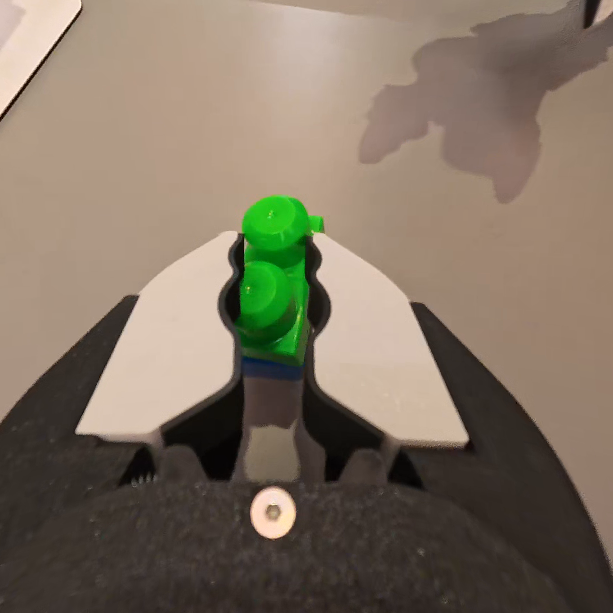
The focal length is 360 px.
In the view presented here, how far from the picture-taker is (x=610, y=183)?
0.863 feet

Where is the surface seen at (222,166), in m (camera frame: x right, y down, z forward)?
(-0.061, -0.101, 0.243)

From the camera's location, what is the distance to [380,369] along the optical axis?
0.079 meters

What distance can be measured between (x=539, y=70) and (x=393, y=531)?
387 millimetres

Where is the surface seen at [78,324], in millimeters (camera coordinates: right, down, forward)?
(-131, 9, 198)

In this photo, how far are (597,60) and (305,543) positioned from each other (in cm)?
43.8

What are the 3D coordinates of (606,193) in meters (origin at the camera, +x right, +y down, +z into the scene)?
(0.203, -0.080, 0.259)

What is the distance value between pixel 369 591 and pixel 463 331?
0.615ft

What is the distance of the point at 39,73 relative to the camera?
0.858 ft

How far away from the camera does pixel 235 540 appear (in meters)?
0.050

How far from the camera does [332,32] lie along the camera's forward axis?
30.4cm

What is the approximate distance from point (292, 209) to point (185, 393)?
0.290ft

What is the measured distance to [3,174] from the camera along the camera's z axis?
22.6cm

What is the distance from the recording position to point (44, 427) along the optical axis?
0.062m

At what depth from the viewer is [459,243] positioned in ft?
0.776

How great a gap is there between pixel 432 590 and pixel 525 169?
287 millimetres

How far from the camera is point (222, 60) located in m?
0.282
